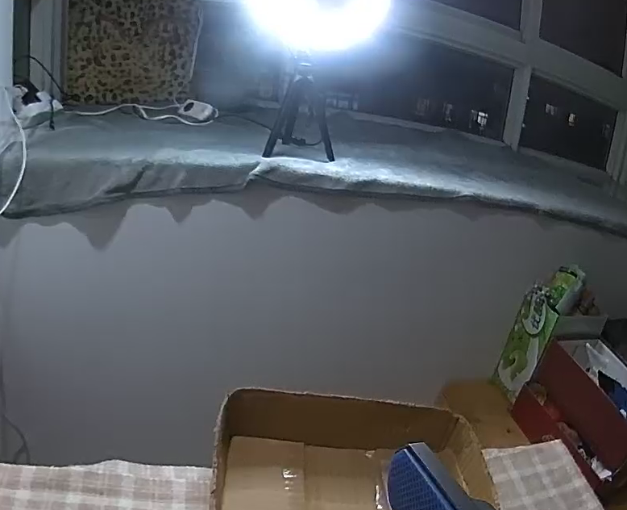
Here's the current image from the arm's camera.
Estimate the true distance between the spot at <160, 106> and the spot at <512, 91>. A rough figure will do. The distance separating the spot at <160, 106> and the spot at <512, 91> is roughly 130cm.
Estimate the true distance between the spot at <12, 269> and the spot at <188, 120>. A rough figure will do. The distance separating the spot at <12, 269> and the spot at <188, 120> is roughly 52cm.
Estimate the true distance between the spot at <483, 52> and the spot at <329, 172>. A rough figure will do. The distance separating the spot at <483, 52> and the spot at <329, 172> is roughly 116cm.
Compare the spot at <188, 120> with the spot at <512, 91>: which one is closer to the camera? Between the spot at <188, 120> and the spot at <512, 91>, the lens is nearest to the spot at <188, 120>.
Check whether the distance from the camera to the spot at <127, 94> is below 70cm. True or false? false
